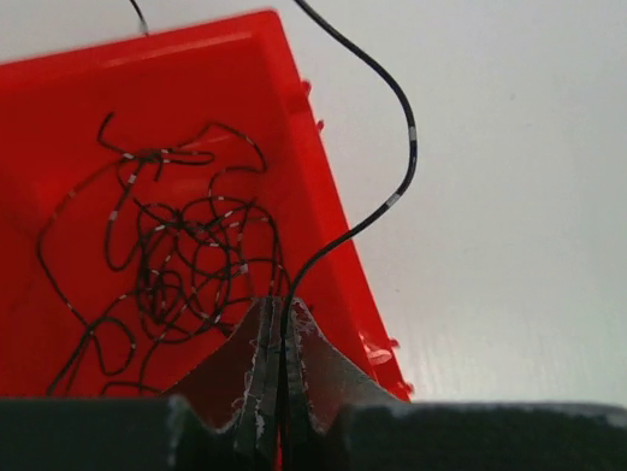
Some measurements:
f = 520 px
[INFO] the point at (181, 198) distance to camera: 23.0 cm
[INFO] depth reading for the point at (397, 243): 24.9 cm
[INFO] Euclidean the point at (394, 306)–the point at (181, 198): 10.8 cm
